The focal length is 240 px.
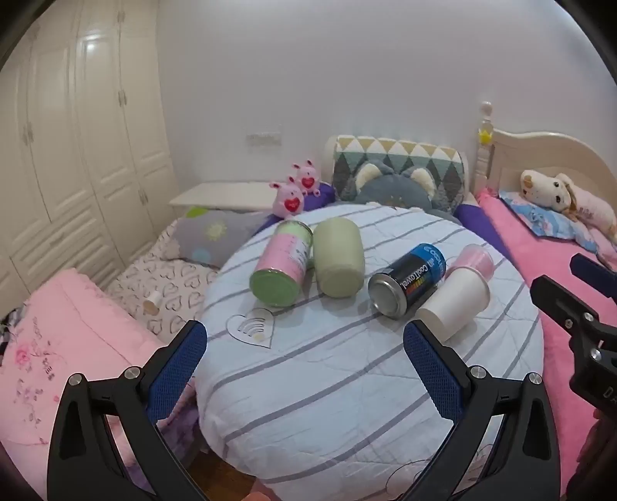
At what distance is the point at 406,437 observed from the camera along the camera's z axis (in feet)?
0.511

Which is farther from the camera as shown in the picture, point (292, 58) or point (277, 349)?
point (292, 58)

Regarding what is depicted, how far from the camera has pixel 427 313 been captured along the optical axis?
235 mm

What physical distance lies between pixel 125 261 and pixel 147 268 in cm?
59.8

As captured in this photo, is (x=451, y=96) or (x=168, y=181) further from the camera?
(x=168, y=181)

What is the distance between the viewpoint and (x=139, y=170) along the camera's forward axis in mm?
1447

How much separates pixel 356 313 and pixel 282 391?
14.0cm

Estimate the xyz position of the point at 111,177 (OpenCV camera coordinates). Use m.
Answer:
(-1.362, -0.542, 1.217)

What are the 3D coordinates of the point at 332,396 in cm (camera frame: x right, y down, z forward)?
(2.9, 14.3, 20.5)

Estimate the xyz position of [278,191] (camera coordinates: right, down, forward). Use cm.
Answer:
(-8.5, -21.7, 81.1)

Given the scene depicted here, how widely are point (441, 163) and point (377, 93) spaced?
0.493 meters

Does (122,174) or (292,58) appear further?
(122,174)

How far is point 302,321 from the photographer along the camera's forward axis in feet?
0.959

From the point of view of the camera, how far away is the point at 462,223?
32.62 inches

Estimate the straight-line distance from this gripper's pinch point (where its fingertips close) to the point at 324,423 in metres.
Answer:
0.137

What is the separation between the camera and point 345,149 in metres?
1.097

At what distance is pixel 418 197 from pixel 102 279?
201.9 cm

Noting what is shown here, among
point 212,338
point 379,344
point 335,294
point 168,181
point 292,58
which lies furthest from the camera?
point 168,181

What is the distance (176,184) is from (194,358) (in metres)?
2.153

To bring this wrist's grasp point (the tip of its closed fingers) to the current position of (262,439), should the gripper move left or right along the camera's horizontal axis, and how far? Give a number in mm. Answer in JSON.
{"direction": "left", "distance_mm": 39}

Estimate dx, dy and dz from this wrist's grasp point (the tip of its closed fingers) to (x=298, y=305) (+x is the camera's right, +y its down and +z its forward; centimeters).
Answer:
(-0.6, 3.5, 18.6)

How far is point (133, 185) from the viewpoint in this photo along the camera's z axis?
1.418 meters

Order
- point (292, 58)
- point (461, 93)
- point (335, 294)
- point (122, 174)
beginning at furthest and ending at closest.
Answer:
point (122, 174)
point (292, 58)
point (461, 93)
point (335, 294)

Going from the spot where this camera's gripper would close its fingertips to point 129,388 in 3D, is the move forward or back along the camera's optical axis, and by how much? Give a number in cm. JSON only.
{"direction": "back", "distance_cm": 7.8}

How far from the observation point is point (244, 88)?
1.208 meters

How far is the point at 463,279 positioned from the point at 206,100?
1788 mm

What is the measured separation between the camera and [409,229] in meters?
0.466
